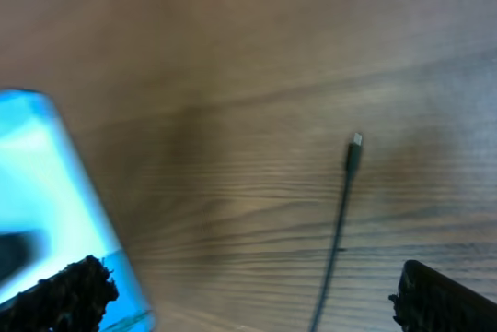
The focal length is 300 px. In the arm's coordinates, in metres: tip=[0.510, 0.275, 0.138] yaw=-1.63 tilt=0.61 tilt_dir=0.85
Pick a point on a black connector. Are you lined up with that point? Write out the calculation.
Black connector: pixel (354, 147)
Going straight down, the gripper lands at: (351, 202)
Error right in the picture ≈ 0.001 m
Error up in the picture ≈ 0.039 m
Picture right, in the arm's axes = (cos(yaw), sin(yaw)) = (cos(-1.63), sin(-1.63)) = (-0.059, -0.998)
Picture up, in the arm's axes = (-sin(yaw), cos(yaw)) = (0.998, -0.059)
Move = error right × picture right + error up × picture up = 0.001 × (-0.059, -0.998) + 0.039 × (0.998, -0.059) = (0.039, -0.003) m
Goal = tip + move = (0.510, 0.275) + (0.039, -0.003) = (0.549, 0.272) m
Distance to move = √(0.039² + (-0.003)²) = 0.039 m
Lined up (within 0.02 m)? 0.039 ≥ 0.02, so no
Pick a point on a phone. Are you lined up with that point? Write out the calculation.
Phone: pixel (33, 204)
Going straight down, the gripper lands at: (351, 202)
Error right in the picture ≈ -0.123 m
Error up in the picture ≈ 0.012 m
Picture right, in the arm's axes = (cos(yaw), sin(yaw)) = (cos(-1.63), sin(-1.63)) = (-0.059, -0.998)
Picture up, in the arm's axes = (-sin(yaw), cos(yaw)) = (0.998, -0.059)
Move = error right × picture right + error up × picture up = -0.123 × (-0.059, -0.998) + 0.012 × (0.998, -0.059) = (0.019, 0.122) m
Goal = tip + move = (0.510, 0.275) + (0.019, 0.122) = (0.529, 0.397) m
Distance to move = √(0.019² + 0.122²) = 0.123 m
Lined up (within 0.02 m)? 0.123 ≥ 0.02, so no
